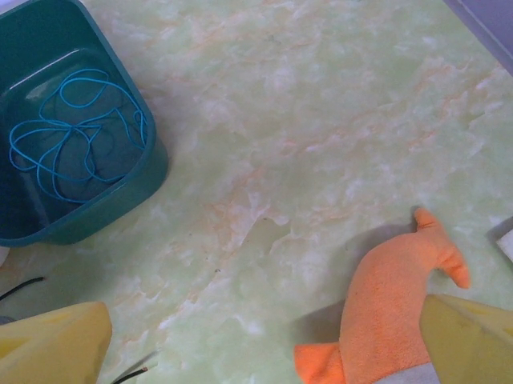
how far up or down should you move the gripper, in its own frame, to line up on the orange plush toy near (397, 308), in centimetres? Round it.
8 cm down
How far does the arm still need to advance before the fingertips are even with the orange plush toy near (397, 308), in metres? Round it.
0.08 m
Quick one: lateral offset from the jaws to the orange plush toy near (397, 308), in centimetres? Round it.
9 cm to the right
